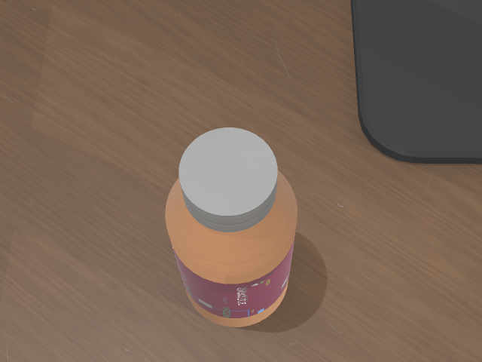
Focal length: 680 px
Determine the distance from the bottle @ (232, 227) to the point at (222, 36). Give it in cm.
approximately 17.2 centimeters
Of the bottle @ (232, 227) and the point at (222, 36), which is a longer way from the camera?
the point at (222, 36)
Depth of the point at (5, 308) from the viewer? Give it in cm.
approximately 29.4 centimeters
How far is the point at (375, 240) from me, looking through this camera? Give it in cm.
approximately 30.4 centimeters
The point at (45, 167) vs the point at (252, 151), which is nearer the lens?
the point at (252, 151)
